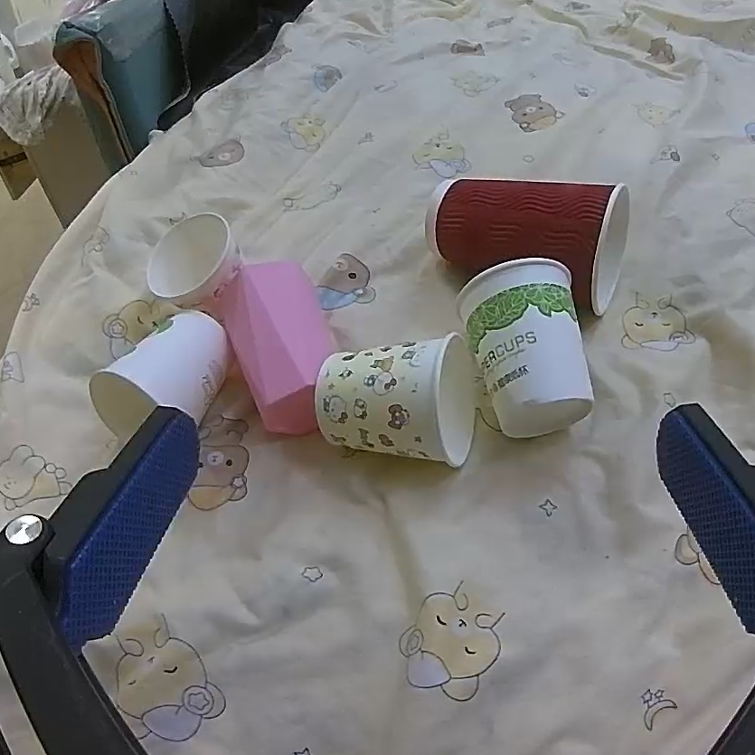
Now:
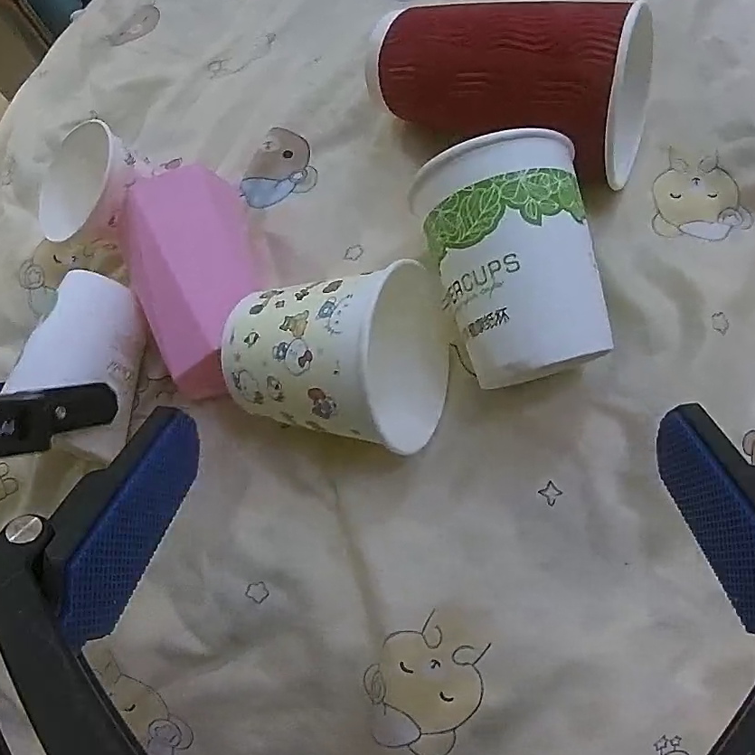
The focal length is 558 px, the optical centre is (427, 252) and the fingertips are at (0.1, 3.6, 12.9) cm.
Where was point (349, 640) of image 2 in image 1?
[388, 609]
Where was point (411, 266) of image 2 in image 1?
[461, 339]
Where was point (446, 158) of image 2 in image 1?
[488, 273]
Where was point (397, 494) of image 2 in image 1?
[432, 502]
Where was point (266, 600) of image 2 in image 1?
[319, 579]
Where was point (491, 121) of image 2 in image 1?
[517, 255]
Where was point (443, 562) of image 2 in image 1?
[467, 550]
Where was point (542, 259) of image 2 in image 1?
[551, 339]
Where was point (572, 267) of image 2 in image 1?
[569, 348]
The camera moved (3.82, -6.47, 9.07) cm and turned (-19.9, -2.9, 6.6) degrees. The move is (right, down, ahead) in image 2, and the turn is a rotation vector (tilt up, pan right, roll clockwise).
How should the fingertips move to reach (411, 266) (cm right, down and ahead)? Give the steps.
In image 1: (461, 339)
Lens distortion: small
With the camera's turn undone = (461, 339) rotated by (19.9, 2.9, -6.6) degrees = (489, 137)
Shift in y = 137 − 266 = -129 px
Pixels from centre = 137 − 252 = -115 px
Depth = (focal length × move down − pixels from centre × move ahead) / shift = (558 × (-6.47) − (-115) × 9.07) / (-129) = (-3610.26 − (-1043.05)) / (-129) = -2567.21 / (-129) = 19.9 cm
Right of the camera = (x − centre x) × depth / focal length = (411 − 427) × 19.9 / 558 = -0.6 cm
Down from the camera = (y − centre y) × depth / focal length = (266 − 252) × 19.9 / 558 = 0.5 cm
From the fingertips = (right, down, depth) − fingertips = (-0.6, 0.5, 19.9) − (0.1, 3.6, 12.9) = (-0.7, -3.1, 7.0) cm
Is that point where the fingertips would close? no
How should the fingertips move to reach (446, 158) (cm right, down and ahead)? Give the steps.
In image 1: (488, 273)
Lens distortion: small
With the camera's turn undone = (488, 273) rotated by (19.9, 2.9, -6.6) degrees = (511, 64)
Shift in y = 64 − 158 = -94 px
Pixels from centre = 64 − 252 = -188 px
Depth = (focal length × move down − pixels from centre × move ahead) / shift = (558 × (-6.47) − (-188) × 9.07) / (-94) = (-3610.26 − (-1705.16)) / (-94) = -1905.1 / (-94) = 20.3 cm
Right of the camera = (x − centre x) × depth / focal length = (446 − 427) × 20.3 / 558 = 0.7 cm
Down from the camera = (y − centre y) × depth / focal length = (158 − 252) × 20.3 / 558 = -3.4 cm
From the fingertips = (right, down, depth) − fingertips = (0.7, -3.4, 20.3) − (0.1, 3.6, 12.9) = (0.6, -7.0, 7.4) cm
Is that point where the fingertips would close? no
